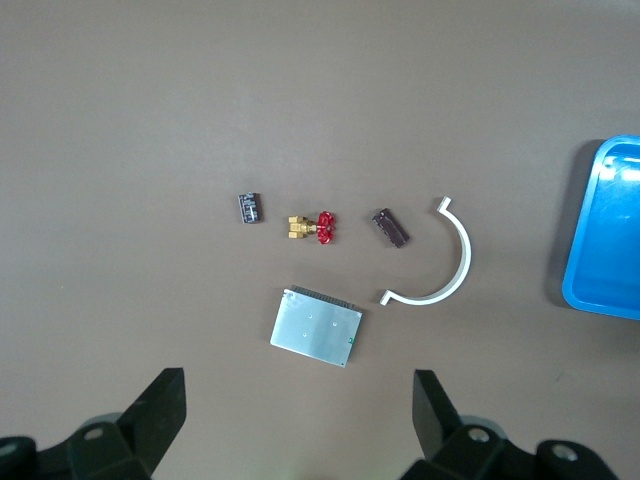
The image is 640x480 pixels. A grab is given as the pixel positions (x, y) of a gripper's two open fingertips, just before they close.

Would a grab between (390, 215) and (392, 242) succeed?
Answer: No

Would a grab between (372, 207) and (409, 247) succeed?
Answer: Yes

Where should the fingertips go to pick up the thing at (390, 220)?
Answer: [[379, 236], [402, 218]]

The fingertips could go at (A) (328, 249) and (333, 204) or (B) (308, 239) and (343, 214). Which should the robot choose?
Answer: A

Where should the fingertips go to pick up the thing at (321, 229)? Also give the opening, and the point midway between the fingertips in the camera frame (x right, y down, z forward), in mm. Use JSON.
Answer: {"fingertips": [[312, 225], [339, 227]], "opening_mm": 43, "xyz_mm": [4, -28, 629]}

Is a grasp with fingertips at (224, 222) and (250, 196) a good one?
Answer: No

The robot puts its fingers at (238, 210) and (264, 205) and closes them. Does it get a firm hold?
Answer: Yes

